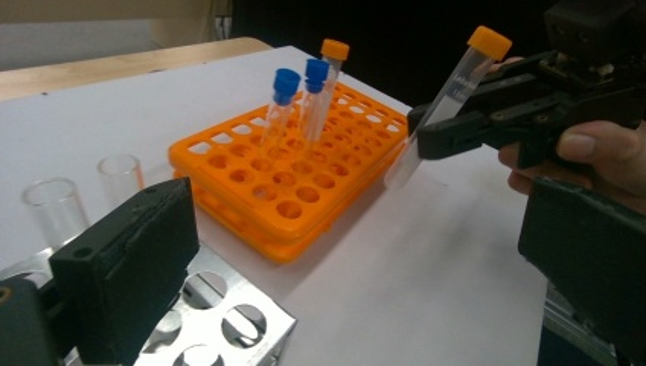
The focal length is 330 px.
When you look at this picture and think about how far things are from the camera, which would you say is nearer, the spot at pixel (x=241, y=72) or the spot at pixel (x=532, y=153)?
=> The spot at pixel (x=532, y=153)
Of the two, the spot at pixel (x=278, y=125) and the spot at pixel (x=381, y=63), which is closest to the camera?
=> The spot at pixel (x=278, y=125)
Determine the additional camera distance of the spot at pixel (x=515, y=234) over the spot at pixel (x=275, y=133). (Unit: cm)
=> 11.2 cm
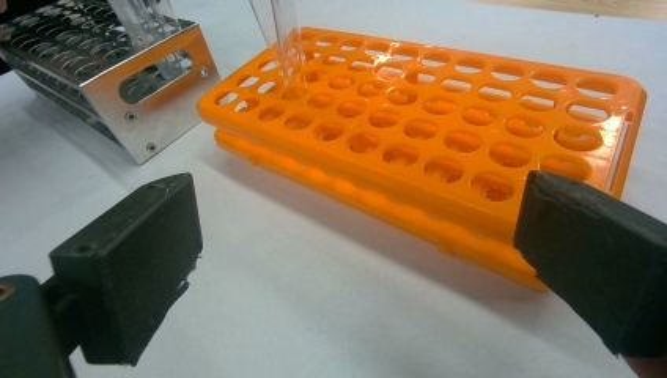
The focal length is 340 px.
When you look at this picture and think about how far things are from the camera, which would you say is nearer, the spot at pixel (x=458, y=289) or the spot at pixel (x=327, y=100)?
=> The spot at pixel (x=458, y=289)
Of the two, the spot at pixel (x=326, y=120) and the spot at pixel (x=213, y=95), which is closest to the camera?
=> The spot at pixel (x=326, y=120)
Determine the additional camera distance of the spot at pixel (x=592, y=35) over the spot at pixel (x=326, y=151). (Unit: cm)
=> 11.9 cm
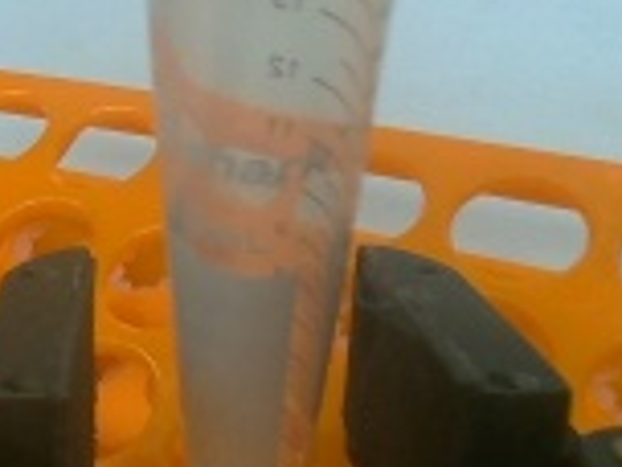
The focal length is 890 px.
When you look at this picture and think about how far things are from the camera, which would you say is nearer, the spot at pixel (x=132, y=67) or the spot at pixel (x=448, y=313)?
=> The spot at pixel (x=448, y=313)
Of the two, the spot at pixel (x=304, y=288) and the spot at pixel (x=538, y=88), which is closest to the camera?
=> The spot at pixel (x=304, y=288)
